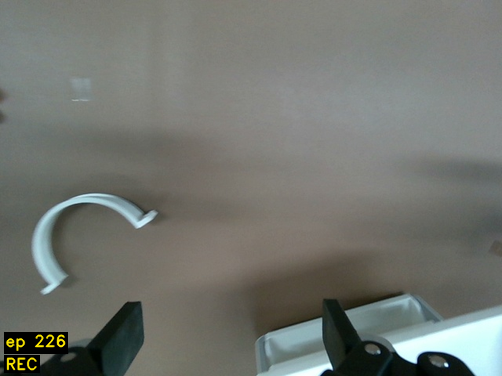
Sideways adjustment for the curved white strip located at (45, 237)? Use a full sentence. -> For the fingers to line up with the curved white strip located at (45, 237), the hand should shift 289 mm to the left.
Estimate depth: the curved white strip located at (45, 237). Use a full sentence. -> From the look of it, the curved white strip located at (45, 237) is 432 mm from the camera.
